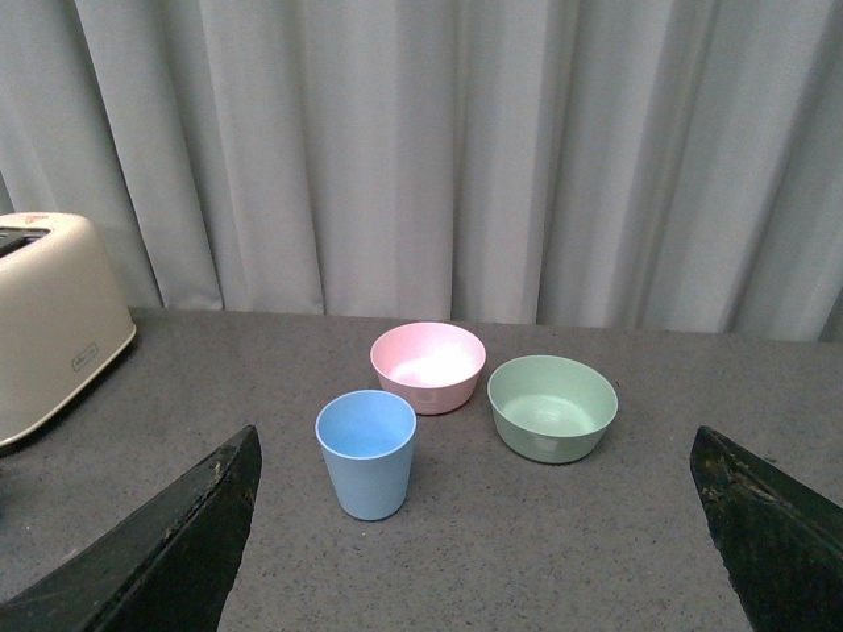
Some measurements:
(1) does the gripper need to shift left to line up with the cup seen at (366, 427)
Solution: Yes.
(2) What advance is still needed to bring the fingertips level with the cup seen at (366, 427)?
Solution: 26.8cm.
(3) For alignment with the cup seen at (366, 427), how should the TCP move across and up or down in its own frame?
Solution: Left: 5.6cm, then down: 23.3cm.
